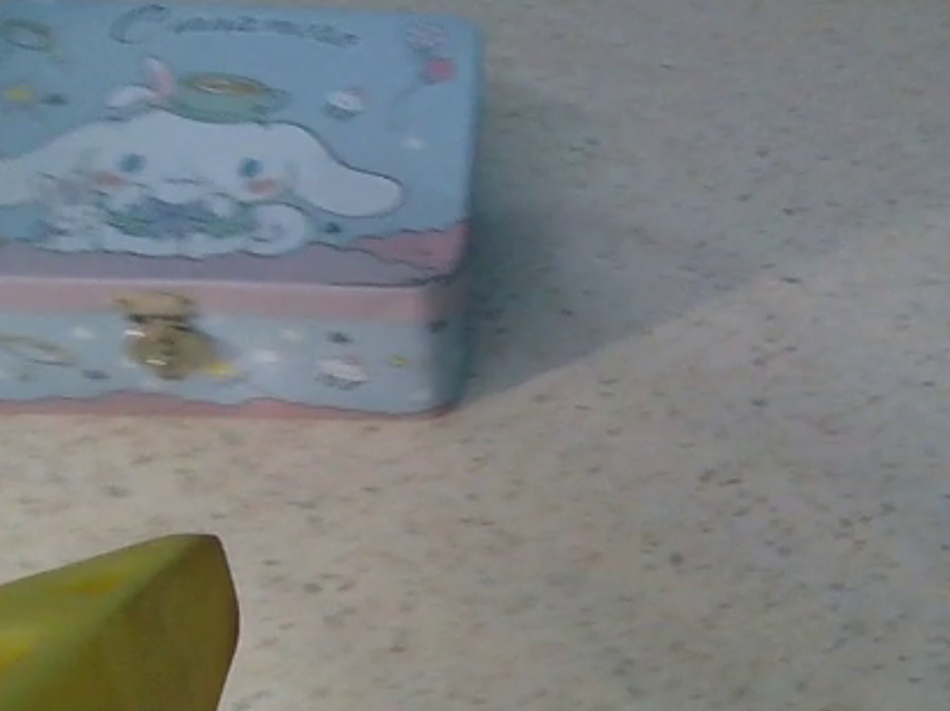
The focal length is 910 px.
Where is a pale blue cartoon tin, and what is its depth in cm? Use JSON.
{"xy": [186, 196], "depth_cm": 26.4}
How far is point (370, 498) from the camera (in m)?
0.287
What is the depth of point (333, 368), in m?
0.281
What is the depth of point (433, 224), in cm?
26.6
